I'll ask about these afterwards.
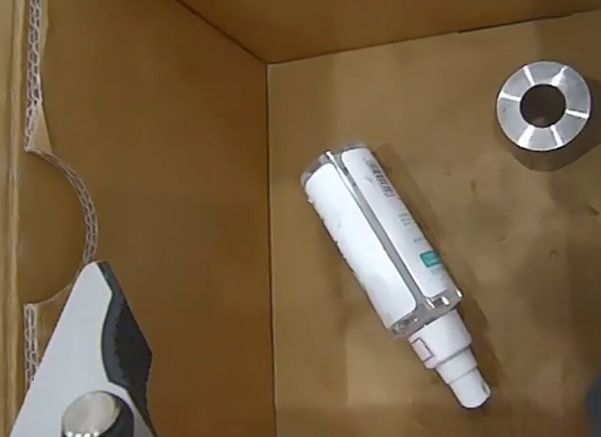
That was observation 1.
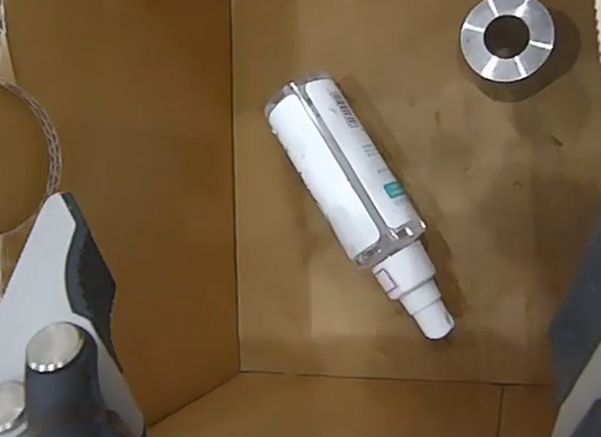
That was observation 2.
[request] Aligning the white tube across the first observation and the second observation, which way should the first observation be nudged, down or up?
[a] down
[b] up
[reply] b
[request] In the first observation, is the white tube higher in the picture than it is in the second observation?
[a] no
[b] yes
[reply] a
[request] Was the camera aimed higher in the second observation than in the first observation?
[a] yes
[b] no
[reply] b
